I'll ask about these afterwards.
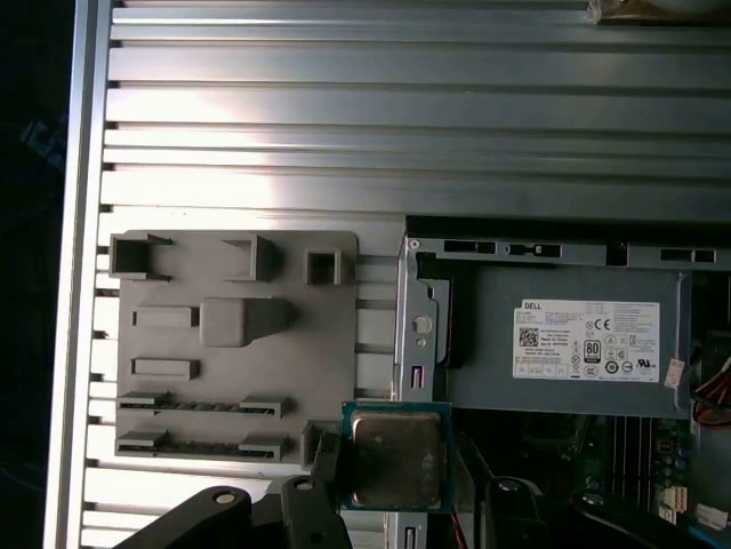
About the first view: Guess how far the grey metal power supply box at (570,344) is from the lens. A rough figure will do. Roughly 10 inches
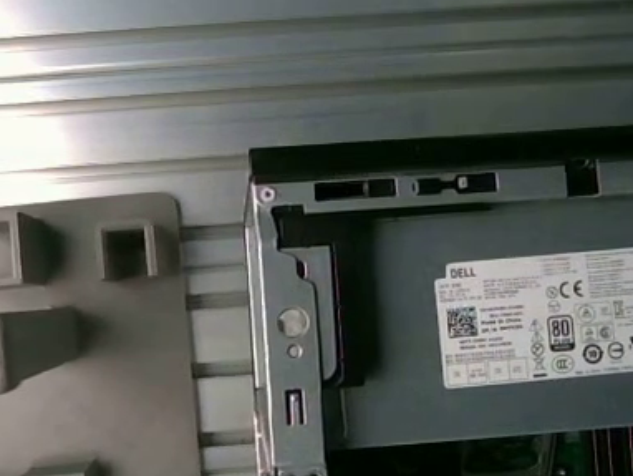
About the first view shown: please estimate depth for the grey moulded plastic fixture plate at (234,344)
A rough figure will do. Roughly 11 inches
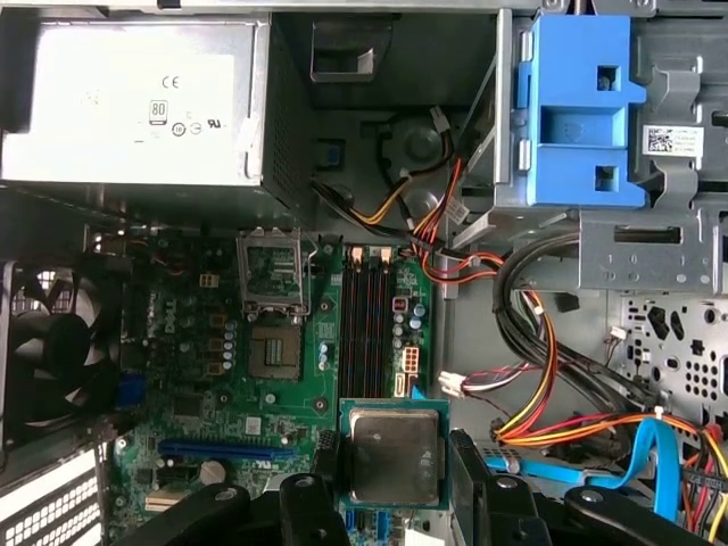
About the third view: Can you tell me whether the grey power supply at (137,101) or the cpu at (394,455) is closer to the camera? The cpu
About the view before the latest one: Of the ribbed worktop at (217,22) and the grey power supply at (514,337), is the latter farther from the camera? No
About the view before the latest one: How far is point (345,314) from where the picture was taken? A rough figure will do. Roughly 8 inches
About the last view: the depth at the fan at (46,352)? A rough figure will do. Roughly 9 inches
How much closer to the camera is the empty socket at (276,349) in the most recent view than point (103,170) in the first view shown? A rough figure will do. 3 inches
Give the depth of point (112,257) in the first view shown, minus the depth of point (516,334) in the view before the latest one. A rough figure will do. 6 inches
